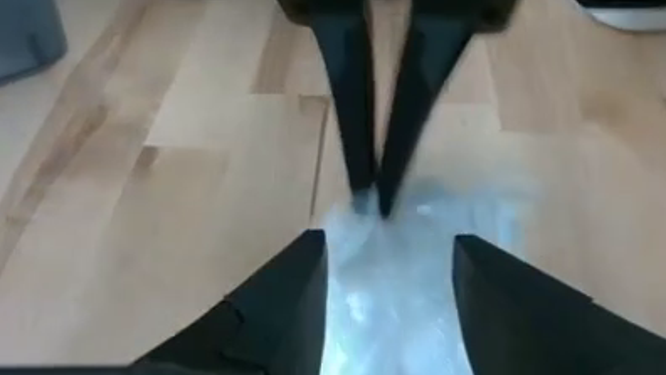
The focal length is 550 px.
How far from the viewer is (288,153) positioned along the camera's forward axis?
0.848 feet

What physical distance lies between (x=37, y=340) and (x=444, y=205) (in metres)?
0.17

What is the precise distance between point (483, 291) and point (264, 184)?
0.17m

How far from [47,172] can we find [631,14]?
0.33 meters

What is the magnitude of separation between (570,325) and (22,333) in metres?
0.20

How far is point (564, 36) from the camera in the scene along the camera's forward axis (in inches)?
12.66

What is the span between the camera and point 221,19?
0.34 metres

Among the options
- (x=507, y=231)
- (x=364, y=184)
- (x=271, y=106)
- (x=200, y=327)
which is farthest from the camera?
(x=271, y=106)

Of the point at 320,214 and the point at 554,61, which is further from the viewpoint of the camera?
the point at 554,61

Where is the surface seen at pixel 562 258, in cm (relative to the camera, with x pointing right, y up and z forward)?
(9.2, -2.8, 21.9)

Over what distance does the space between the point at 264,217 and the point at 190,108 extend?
0.08 metres

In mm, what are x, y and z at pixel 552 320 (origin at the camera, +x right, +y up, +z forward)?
(28, -17, 70)

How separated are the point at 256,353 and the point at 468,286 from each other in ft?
0.15

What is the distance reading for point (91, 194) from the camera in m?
0.24

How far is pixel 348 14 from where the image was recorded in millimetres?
145

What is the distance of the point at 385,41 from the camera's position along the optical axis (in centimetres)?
31.8

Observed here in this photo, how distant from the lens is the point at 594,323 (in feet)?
0.23

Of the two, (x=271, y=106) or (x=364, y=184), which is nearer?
(x=364, y=184)

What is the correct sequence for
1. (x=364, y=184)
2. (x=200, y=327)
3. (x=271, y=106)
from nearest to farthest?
(x=200, y=327) → (x=364, y=184) → (x=271, y=106)

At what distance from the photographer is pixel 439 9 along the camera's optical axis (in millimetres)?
140

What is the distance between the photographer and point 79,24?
0.33 meters

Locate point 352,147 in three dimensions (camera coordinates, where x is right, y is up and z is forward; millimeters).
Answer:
(5, 11, 146)

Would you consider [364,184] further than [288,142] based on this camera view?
No
